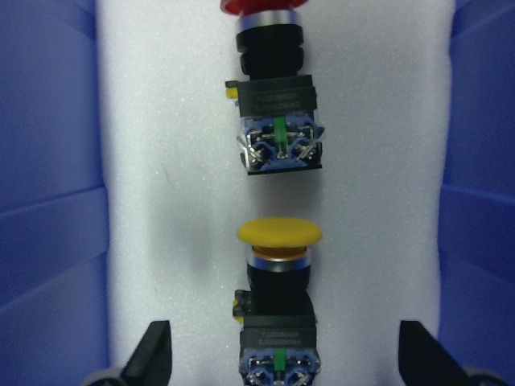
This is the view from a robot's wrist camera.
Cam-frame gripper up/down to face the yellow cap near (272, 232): up
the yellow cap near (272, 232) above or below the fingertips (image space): above
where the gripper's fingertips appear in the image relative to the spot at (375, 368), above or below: above
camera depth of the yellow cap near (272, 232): 17 cm
